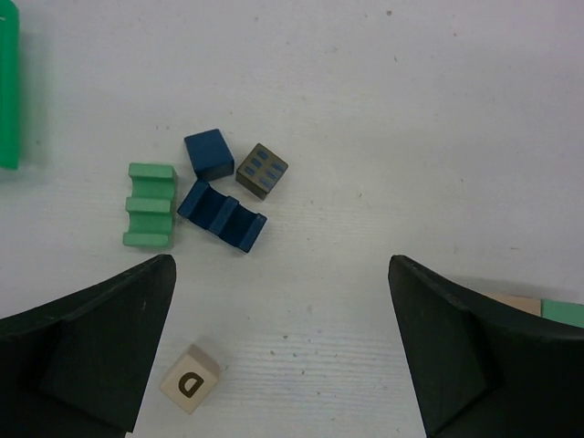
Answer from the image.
Q: Which side of the blue notched block at <212, 210> is its far side from the gripper, right or left, as the camera sees it?
A: left
Q: Which side of the light green stepped block at <151, 203> is its far side from the gripper, right or left, as the camera sees it?
A: left
